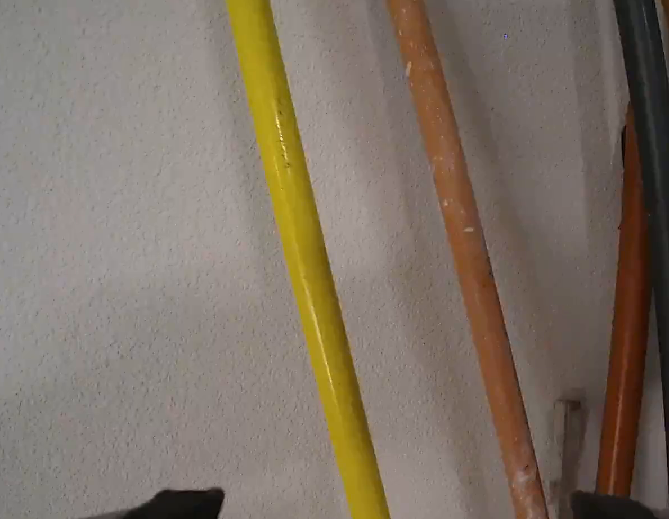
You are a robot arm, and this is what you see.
So how far away from us is point 40,19 in this picture?
14.1 in.
From where this photo was taken, how far away is point 87,435?
15.5 in.
Guess how far point 142,111 is from the lens.
15.0 in.
Checking: how far is point 73,137 from my camera right now?
14.6 in.
